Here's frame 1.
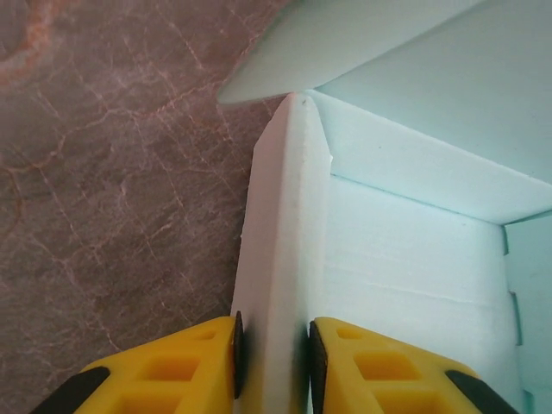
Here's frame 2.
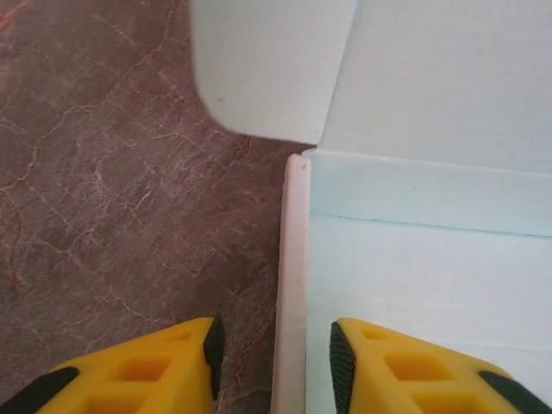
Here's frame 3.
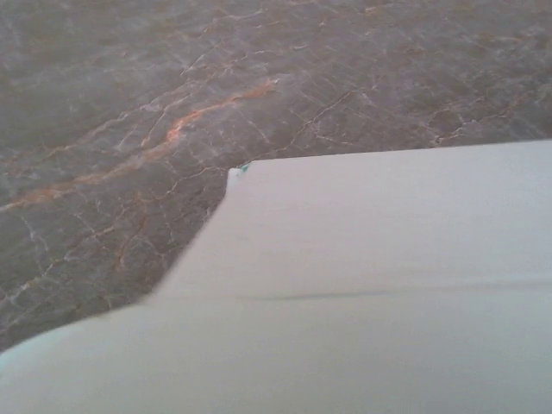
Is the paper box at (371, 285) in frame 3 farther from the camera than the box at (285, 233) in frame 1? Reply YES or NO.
YES.

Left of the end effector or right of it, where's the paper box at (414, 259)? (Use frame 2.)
Right.

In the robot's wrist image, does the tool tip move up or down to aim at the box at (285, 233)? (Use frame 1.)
Up.

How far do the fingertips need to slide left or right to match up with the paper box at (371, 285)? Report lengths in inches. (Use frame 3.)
Right: 1.4 inches.

